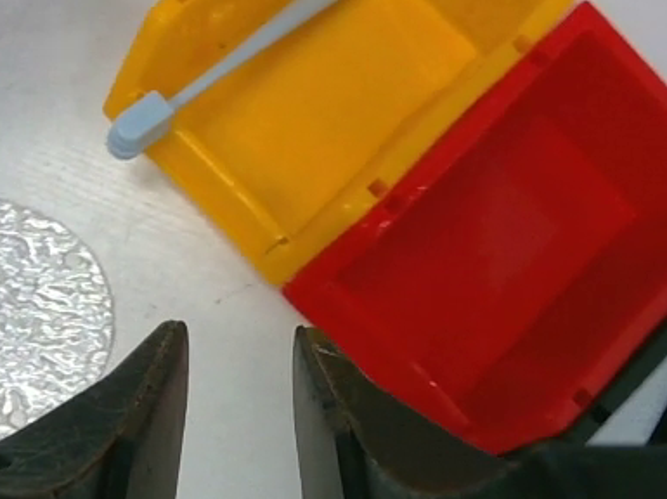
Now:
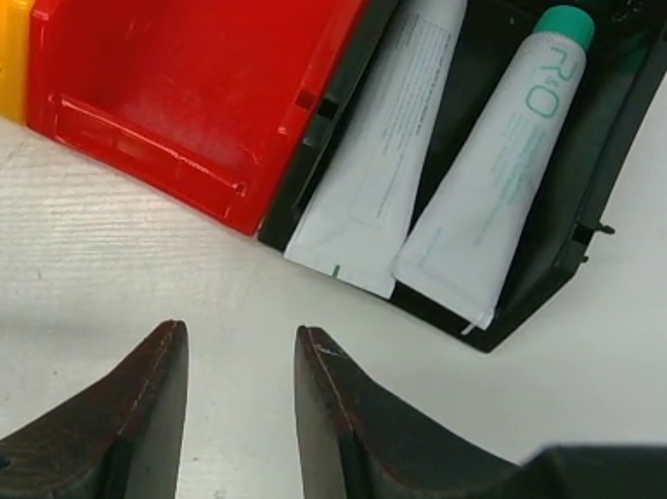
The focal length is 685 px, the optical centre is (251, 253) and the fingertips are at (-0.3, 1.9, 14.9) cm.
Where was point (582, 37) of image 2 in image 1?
out of view
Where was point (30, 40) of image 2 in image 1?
[336, 239]
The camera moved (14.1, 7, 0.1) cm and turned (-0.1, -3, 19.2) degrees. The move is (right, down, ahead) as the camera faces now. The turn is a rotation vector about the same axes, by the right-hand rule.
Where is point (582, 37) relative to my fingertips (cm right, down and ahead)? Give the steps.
In image 1: out of view, so can't triangulate
Depth ≈ 32.0 cm
Right of the camera ≈ 15.7 cm
Down from the camera ≈ -10.2 cm
From the fingertips = (right, down, depth) − fingertips = (15.7, -10.2, 32.0) − (-0.3, 1.9, 14.9) = (16.0, -12.1, 17.1) cm
Between the fingers? no
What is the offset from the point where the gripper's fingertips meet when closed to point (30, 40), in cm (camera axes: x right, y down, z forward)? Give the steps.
In image 1: (336, 239)
Lens distortion: small
With the camera's turn undone = (336, 239) rotated by (0.1, 3, -19.2) degrees = (362, 204)
Shift in x = 362 − 30 = 332 px
Pixels from centre = 362 − 251 = 111 px
Depth = (focal length × move right − pixels from centre × move ahead) / shift = (685 × 14.1 − 111 × 0.1) / 332 = (9658.5 − 11.1) / 332 = 9647.4 / 332 = 29.1 cm
Right of the camera = (x − centre x) × depth / focal length = (30 − 251) × 29.1 / 685 = -9.4 cm
Down from the camera = (y − centre y) × depth / focal length = (40 − 253) × 29.1 / 685 = -9.0 cm
From the fingertips = (right, down, depth) − fingertips = (-9.4, -9.0, 29.1) − (-0.3, 1.9, 14.9) = (-9.1, -10.9, 14.2) cm
Between the fingers? no
